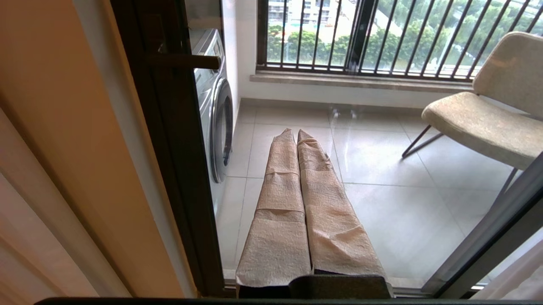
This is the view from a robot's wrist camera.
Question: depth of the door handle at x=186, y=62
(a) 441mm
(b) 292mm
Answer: a

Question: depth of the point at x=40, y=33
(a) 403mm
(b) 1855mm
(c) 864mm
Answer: a

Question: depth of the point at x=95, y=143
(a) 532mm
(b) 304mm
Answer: a

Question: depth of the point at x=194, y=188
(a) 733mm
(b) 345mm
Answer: a

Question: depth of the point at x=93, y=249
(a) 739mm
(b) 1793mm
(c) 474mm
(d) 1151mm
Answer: a

